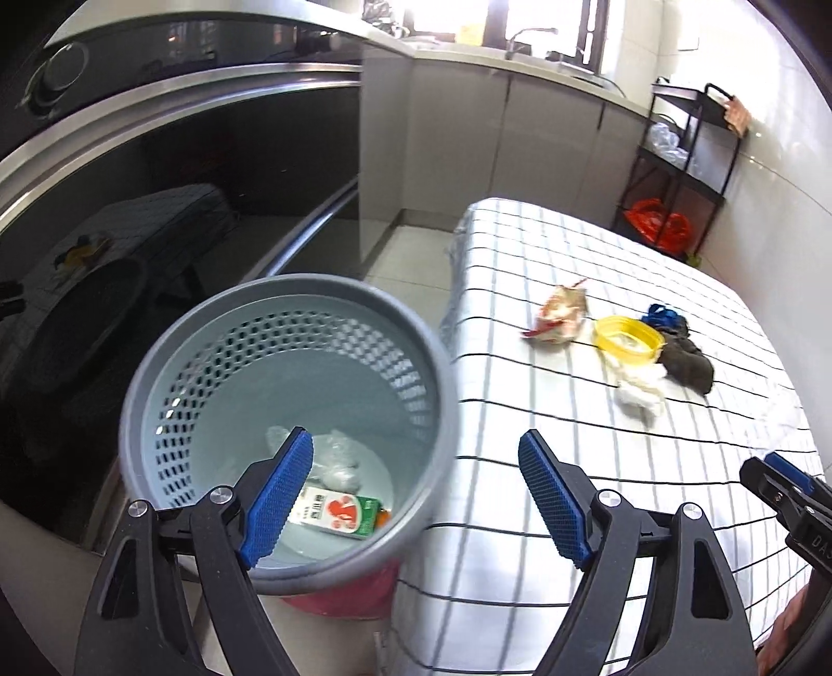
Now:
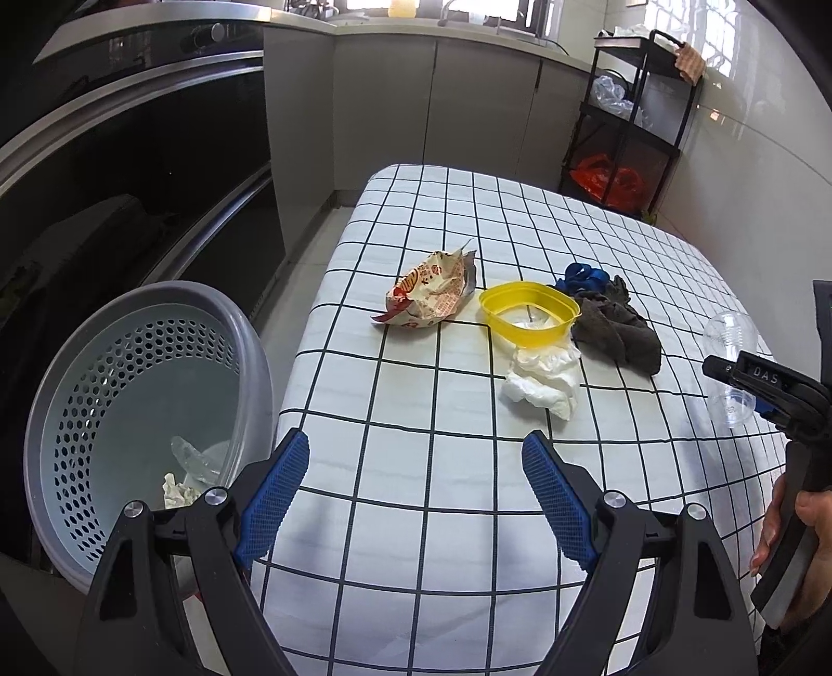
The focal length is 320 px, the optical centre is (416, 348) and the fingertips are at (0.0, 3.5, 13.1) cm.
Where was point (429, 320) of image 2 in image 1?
[565, 339]
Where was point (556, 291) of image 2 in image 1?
[644, 325]
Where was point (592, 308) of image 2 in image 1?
[670, 339]
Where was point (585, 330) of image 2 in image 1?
[664, 356]
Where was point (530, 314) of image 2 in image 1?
[625, 341]
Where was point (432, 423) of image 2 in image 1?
[575, 415]
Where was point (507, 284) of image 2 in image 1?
[608, 316]
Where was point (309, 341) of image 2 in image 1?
[471, 346]
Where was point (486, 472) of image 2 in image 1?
[611, 451]
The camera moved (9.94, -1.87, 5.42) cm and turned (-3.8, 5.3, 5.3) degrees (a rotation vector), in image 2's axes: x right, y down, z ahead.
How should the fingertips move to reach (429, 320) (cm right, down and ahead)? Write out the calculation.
Same point in image 1: (565, 339)
Lens distortion: too large to triangulate
Depth ≈ 22.8 cm
Right of the camera = (x − centre x) × depth ÷ focal length = (429 − 416) × 22.8 ÷ 320 = 0.9 cm
Down from the camera = (y − centre y) × depth ÷ focal length = (320 − 348) × 22.8 ÷ 320 = -2.0 cm
Offset = (right, down, depth) − fingertips = (0.9, -2.0, 22.8) − (0.0, 3.5, 13.1) = (0.9, -5.5, 9.7) cm
Is that point where the fingertips would close? no
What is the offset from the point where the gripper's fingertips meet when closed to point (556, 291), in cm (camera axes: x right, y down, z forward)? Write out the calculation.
Same point in image 1: (644, 325)
Lens distortion: too large to triangulate
Depth ≈ 24.5 cm
Right of the camera ≈ 11.6 cm
Down from the camera ≈ -4.8 cm
Offset = (right, down, depth) − fingertips = (11.6, -4.8, 24.5) − (0.0, 3.5, 13.1) = (11.6, -8.3, 11.4) cm
Is that point where the fingertips would close? no
